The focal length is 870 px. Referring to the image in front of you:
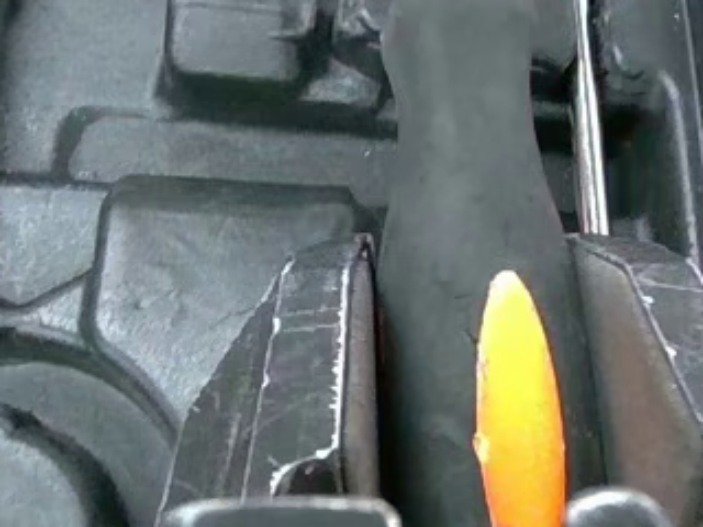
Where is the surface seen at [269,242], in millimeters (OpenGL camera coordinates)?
(-11, 3, -121)

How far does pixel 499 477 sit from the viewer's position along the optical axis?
73 mm

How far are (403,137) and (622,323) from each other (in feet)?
0.118

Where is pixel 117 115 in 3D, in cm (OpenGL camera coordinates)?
(-3.7, 2.4, -14.0)

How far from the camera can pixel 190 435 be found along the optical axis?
2.55 inches

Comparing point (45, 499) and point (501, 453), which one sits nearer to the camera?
point (501, 453)

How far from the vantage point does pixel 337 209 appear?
0.124 m

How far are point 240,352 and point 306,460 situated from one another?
0.63 inches

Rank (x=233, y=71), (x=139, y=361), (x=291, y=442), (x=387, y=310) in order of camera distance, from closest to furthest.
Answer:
(x=291, y=442) < (x=387, y=310) < (x=139, y=361) < (x=233, y=71)

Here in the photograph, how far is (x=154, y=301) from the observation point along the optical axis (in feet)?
0.378

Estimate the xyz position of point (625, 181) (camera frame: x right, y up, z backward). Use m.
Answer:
(0.045, 0.013, -0.139)

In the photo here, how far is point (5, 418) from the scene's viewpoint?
0.368 feet

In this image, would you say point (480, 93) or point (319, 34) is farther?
point (319, 34)

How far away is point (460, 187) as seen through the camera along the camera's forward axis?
0.300 ft

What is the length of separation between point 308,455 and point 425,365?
2.3 centimetres

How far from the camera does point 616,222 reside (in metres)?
0.137

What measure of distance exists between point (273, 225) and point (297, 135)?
25 millimetres

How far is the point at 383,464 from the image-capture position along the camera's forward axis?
79mm

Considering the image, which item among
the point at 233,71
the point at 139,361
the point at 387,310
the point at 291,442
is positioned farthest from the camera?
the point at 233,71

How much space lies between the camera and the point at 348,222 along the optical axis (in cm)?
12.4

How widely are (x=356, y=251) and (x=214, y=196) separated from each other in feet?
0.120

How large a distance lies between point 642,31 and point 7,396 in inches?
4.32

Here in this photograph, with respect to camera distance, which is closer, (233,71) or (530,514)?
(530,514)
